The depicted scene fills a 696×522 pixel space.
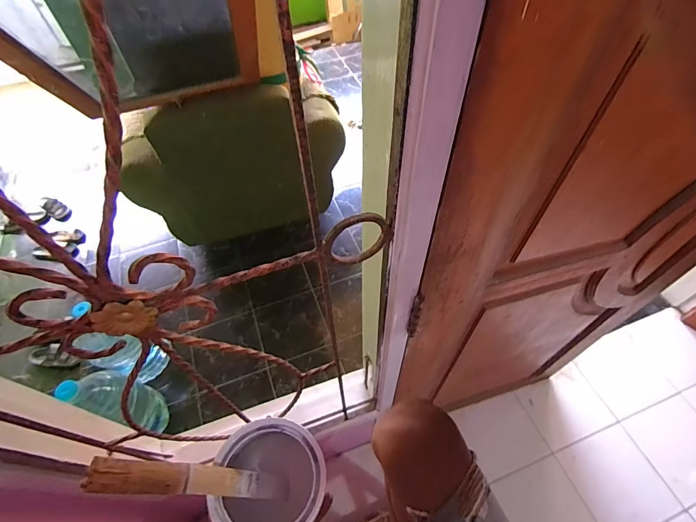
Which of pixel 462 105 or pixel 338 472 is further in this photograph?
pixel 338 472

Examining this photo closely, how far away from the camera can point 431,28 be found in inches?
9.74

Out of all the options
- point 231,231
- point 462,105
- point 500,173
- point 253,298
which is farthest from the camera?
point 231,231

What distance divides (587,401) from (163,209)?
2.089 m

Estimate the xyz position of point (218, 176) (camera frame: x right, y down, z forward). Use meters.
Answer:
(-0.629, -0.410, 1.794)

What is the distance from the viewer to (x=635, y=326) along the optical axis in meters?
1.627

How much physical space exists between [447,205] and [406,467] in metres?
0.293

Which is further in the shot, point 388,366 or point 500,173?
point 388,366

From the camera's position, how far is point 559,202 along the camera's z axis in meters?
0.474

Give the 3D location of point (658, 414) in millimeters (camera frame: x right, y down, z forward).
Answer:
(1111, 552, 1322)

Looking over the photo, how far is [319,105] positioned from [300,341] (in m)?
1.068

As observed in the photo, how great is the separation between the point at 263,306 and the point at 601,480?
4.911 ft

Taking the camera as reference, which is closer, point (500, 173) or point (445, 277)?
point (500, 173)

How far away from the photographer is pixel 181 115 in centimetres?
146.7

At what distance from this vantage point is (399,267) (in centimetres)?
47.9

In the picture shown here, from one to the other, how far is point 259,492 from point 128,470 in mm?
134

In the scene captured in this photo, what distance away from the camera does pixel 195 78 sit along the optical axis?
52.81 inches

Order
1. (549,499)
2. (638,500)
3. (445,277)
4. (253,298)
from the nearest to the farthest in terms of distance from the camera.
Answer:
(445,277) → (638,500) → (549,499) → (253,298)

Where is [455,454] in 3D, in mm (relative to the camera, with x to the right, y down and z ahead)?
(120, 215, 410)

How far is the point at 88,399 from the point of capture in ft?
4.097

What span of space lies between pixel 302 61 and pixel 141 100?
2.617 feet

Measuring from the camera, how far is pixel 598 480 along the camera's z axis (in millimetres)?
1338

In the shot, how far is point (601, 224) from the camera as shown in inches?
21.91
